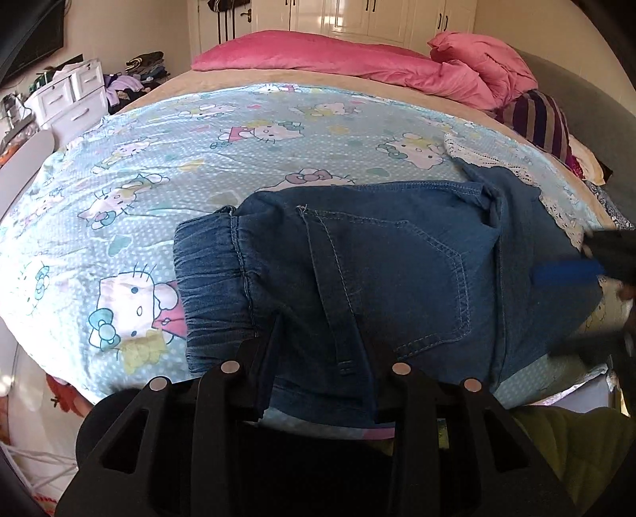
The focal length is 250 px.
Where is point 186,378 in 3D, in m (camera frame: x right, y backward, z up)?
(-0.077, -0.119, -0.069)

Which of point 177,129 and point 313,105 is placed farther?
point 313,105

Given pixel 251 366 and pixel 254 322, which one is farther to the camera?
pixel 254 322

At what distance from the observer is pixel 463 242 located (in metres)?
0.16

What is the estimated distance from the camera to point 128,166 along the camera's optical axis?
260mm

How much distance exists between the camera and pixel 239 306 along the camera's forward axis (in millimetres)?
109

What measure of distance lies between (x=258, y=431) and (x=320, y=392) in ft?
0.14

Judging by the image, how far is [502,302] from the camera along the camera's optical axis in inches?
5.62

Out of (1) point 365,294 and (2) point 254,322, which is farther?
(1) point 365,294

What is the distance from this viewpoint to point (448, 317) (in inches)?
5.21

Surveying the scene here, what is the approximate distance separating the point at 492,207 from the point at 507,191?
5.5 centimetres

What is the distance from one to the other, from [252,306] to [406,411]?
79 millimetres

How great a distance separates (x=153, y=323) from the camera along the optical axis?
13.6 cm

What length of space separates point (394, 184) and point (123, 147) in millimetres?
447

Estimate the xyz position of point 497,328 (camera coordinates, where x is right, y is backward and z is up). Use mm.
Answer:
(129, -133, -47)

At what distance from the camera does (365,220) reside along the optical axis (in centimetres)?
16.0

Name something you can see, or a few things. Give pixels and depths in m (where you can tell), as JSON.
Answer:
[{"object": "cartoon-cat bedsheet", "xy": [223, 131], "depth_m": 0.319}, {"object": "striped cushion", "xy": [540, 119]}]

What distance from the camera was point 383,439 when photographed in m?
0.10
